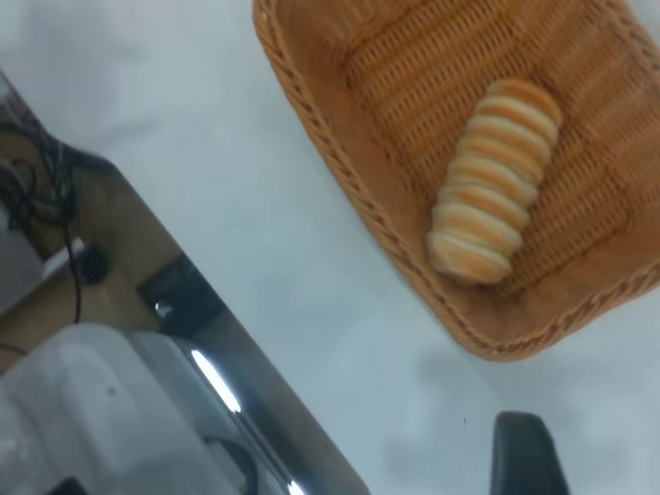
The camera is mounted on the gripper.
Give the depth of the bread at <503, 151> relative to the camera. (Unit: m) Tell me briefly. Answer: The bread at <503, 151> lies at roughly 0.470 meters from the camera.
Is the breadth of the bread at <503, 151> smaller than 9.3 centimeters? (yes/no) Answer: yes
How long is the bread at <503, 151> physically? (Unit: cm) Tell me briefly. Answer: The longest measurement of the bread at <503, 151> is around 14.3 centimeters.
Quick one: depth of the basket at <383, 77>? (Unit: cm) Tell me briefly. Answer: The camera sees the basket at <383, 77> at a depth of 52.7 centimeters.
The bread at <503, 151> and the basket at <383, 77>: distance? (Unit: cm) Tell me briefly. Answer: Between the bread at <503, 151> and the basket at <383, 77>, the distance is 11.6 centimeters.
